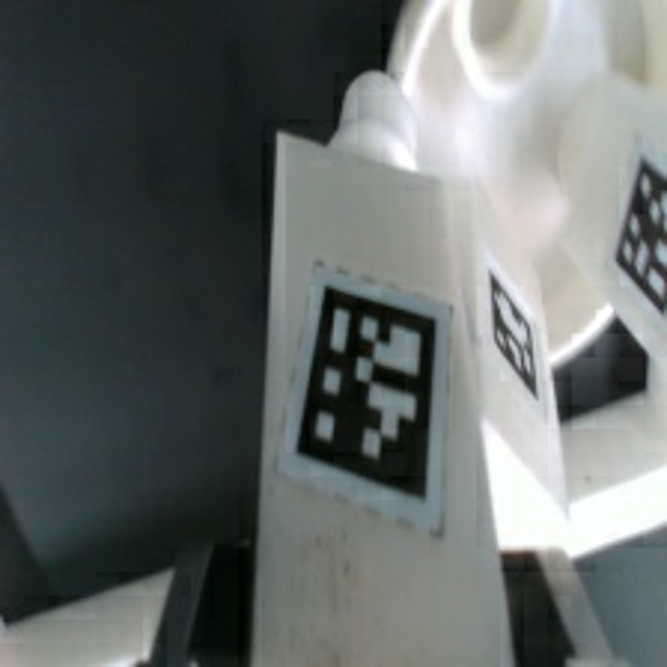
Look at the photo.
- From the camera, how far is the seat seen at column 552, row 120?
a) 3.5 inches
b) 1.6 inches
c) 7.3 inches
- c)
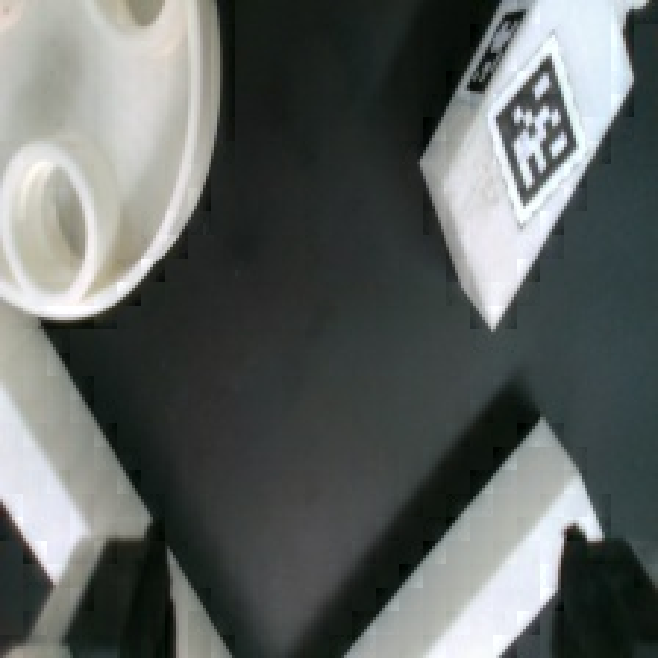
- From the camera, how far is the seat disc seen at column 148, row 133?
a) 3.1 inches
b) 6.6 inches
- b)
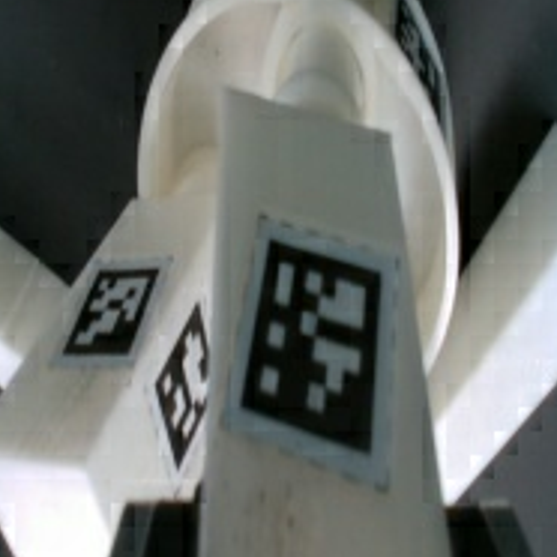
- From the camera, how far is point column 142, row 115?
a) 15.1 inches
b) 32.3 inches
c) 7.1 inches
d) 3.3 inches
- c)
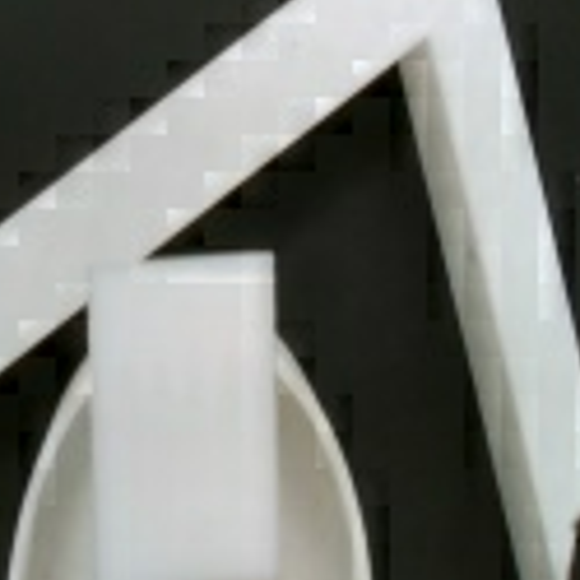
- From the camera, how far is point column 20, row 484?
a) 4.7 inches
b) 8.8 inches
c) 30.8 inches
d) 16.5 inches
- b)
